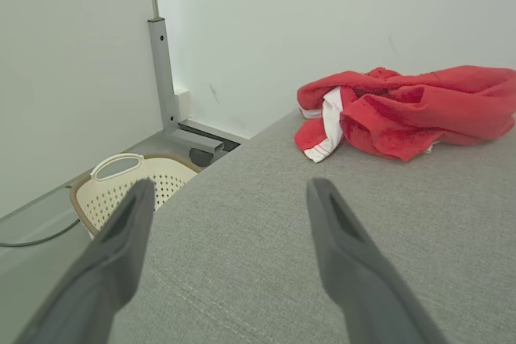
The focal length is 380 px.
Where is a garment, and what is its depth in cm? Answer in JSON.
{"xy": [413, 109], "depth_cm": 33.3}
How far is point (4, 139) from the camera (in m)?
0.730
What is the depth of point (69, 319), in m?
0.068
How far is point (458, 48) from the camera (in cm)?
64.5
